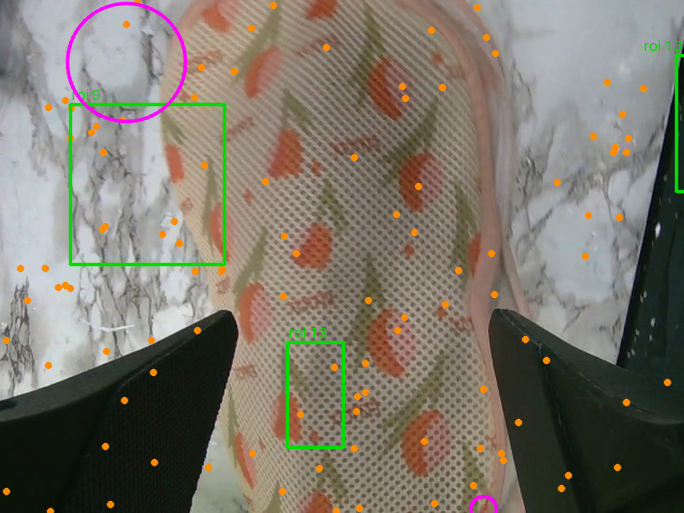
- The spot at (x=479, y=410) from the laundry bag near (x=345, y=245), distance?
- Around 9cm, point to point.
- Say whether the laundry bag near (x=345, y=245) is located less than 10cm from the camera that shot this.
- nope
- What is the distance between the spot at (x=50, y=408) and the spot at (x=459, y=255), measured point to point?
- My estimate is 17cm.
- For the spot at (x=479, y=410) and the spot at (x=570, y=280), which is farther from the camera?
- The spot at (x=570, y=280), by depth.
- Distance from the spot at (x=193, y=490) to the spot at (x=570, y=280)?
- The distance is about 20cm.
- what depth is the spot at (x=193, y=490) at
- It's about 12cm away.
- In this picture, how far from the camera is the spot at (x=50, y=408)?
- It's roughly 8cm from the lens.
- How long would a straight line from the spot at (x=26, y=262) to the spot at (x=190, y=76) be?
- Somewhere around 19cm.
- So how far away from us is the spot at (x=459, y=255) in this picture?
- Estimated at 21cm.
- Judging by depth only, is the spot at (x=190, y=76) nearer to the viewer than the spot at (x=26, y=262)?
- yep
